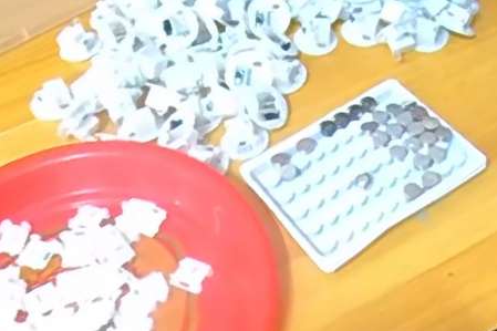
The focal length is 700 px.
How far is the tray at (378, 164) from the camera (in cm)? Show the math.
Edges: (281, 225), (440, 117)
Real span ≈ 12.4 cm
Span in the image = √((440 - 281)² + (225 - 117)²) = 192 px
Depth = focal length × real span / span in the image = 700 × 12.4 / 192 = 45.2 cm
